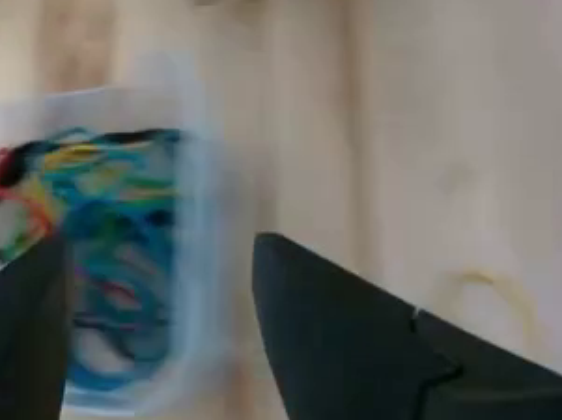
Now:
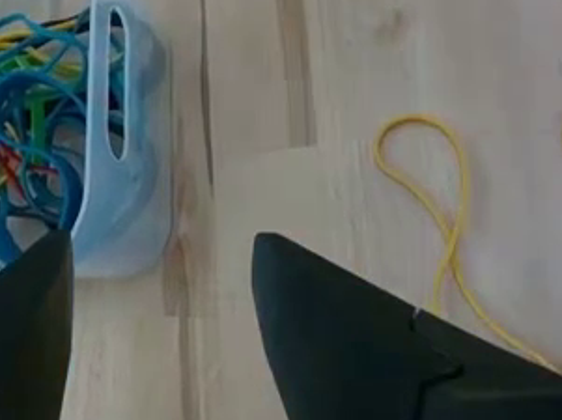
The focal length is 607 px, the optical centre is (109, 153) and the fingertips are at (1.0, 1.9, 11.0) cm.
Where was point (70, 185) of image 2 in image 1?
[142, 308]
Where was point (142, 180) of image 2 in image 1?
[209, 306]
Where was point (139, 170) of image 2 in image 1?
[206, 296]
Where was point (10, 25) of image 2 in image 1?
[80, 137]
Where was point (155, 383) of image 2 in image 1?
out of view
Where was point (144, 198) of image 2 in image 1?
[211, 324]
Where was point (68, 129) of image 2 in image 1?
[139, 252]
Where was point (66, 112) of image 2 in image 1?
[138, 235]
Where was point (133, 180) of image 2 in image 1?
[202, 305]
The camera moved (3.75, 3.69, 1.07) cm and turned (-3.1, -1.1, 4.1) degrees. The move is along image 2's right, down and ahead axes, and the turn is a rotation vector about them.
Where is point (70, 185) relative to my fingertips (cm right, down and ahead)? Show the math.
Same point in image 1: (142, 308)
Lens distortion: small
Corrected for the turn = (142, 308) rotated by (3.1, 1.1, -4.1) degrees = (163, 271)
Shift in x = 163 - 70 = 93 px
Pixels from centre = 163 - 109 = 54 px
Depth = (focal length * move right - pixels from centre * move ahead) / shift = (607 * 3.75 - 54 * 1.07) / 93 = (2276.25 - 57.78) / 93 = 2218.47 / 93 = 23.9 cm
Right of the camera = (x - centre x) * depth / focal length = (70 - 109) * 23.9 / 607 = -1.5 cm
Down from the camera = (y - centre y) * depth / focal length = (185 - 153) * 23.9 / 607 = 1.3 cm
From the fingertips = (right, down, depth) - fingertips = (-1.5, 1.3, 23.9) - (1.0, 1.9, 11.0) = (-2.5, -0.6, 12.9) cm
Between the fingers? no
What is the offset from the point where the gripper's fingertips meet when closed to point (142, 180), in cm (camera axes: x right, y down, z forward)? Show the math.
Same point in image 1: (209, 306)
Lens distortion: small
Corrected for the turn = (209, 306) rotated by (3.1, 1.1, -4.1) degrees = (229, 264)
Shift in x = 229 - 142 = 87 px
Pixels from centre = 229 - 109 = 120 px
Depth = (focal length * move right - pixels from centre * move ahead) / shift = (607 * 3.75 - 120 * 1.07) / 87 = (2276.25 - 128.4) / 87 = 2147.85 / 87 = 24.7 cm
Right of the camera = (x - centre x) * depth / focal length = (142 - 109) * 24.7 / 607 = 1.3 cm
Down from the camera = (y - centre y) * depth / focal length = (180 - 153) * 24.7 / 607 = 1.1 cm
From the fingertips = (right, down, depth) - fingertips = (1.3, 1.1, 24.7) - (1.0, 1.9, 11.0) = (0.3, -0.8, 13.7) cm
Between the fingers? no
